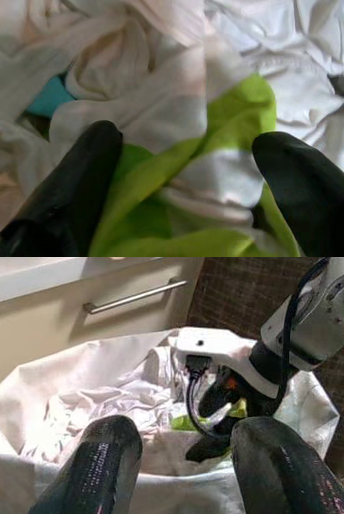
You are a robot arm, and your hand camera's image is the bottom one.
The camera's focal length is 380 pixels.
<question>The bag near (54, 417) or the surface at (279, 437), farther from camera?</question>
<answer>bag near (54, 417)</answer>
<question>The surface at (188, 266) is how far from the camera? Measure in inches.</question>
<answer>27.3</answer>
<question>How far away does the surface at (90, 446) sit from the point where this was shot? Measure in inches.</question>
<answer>2.8</answer>
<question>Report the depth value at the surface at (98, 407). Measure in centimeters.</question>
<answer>49.9</answer>
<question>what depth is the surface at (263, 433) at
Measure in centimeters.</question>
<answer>8.1</answer>
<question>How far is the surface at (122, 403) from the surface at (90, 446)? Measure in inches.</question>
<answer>17.2</answer>
